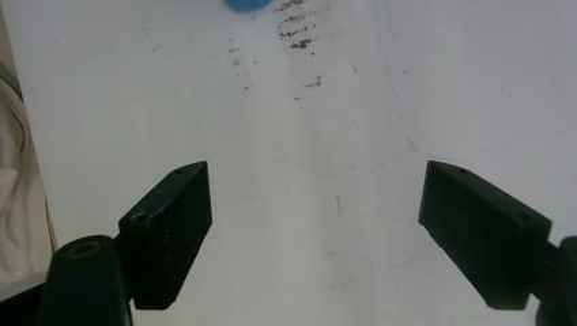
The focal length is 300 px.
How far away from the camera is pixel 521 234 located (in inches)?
2.52

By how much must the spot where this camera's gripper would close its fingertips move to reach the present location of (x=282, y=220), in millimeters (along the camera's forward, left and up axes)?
(124, 13, -40)

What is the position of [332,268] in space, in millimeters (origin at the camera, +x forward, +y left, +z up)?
(234, -35, -84)

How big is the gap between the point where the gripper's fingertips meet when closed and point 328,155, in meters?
0.124

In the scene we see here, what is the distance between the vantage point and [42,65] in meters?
0.247

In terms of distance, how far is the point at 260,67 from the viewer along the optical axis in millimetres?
236

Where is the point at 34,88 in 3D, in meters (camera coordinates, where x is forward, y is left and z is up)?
(0.247, 0.213, 0.062)

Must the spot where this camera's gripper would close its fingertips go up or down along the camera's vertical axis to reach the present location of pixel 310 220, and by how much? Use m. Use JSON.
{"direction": "down", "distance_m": 0.040}

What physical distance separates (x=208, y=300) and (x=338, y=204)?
0.131 meters

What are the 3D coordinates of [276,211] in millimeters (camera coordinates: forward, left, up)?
(236, 9, -39)

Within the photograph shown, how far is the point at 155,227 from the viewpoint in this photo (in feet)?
0.217

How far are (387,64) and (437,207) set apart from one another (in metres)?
0.169

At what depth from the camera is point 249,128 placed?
0.778ft

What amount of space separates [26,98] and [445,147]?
0.346 m

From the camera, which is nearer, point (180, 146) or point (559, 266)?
point (559, 266)

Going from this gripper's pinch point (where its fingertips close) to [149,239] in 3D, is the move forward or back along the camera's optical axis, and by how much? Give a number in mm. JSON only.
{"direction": "back", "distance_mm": 48}

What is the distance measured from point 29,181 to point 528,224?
1.180 ft

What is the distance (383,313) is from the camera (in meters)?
0.232

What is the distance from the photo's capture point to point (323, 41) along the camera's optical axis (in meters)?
0.234

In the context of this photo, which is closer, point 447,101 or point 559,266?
point 559,266

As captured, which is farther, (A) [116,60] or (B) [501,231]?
(A) [116,60]

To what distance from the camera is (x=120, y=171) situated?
9.57 inches

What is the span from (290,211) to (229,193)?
0.168ft

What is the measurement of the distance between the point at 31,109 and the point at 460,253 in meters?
0.319

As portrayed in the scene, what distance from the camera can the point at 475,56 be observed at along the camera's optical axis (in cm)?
22.7
